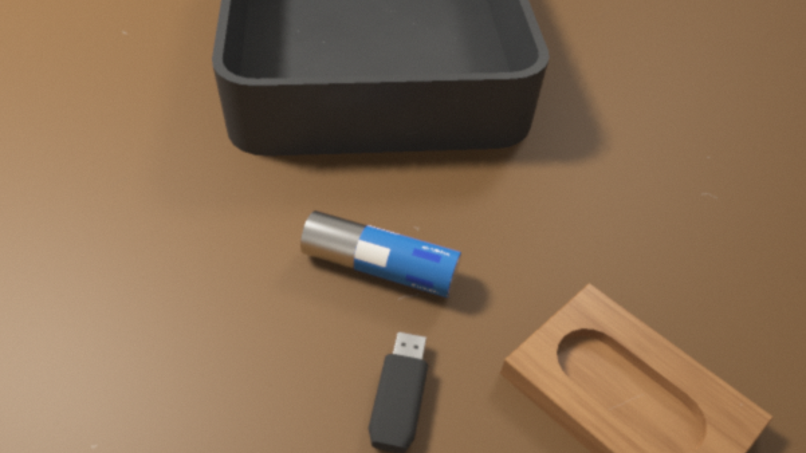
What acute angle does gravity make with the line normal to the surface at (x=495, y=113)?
90 deg.
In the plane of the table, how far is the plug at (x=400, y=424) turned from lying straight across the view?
79 deg.
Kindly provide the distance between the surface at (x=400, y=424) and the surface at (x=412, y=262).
71 mm.
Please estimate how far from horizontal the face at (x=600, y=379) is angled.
0 deg.
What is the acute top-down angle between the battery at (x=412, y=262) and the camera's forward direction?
74 deg.
